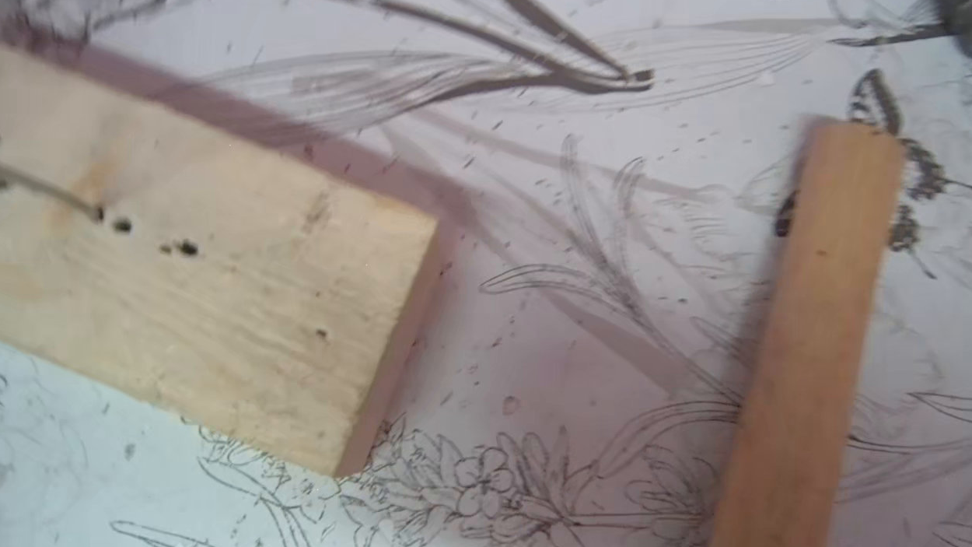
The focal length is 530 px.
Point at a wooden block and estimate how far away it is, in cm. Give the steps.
Location: (243, 311)
Opposite edges: (45, 357), (148, 102)
Apparent size = sqrt((148 - 45)**2 + (357 - 102)**2) = 275 px
True size ~ 8.0 cm
Distance from the camera = focal length * true size / apparent size = 530 * 8.0 / 275 = 15.4 cm
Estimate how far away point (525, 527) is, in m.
0.185
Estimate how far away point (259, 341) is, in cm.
15.6
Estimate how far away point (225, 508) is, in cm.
18.1
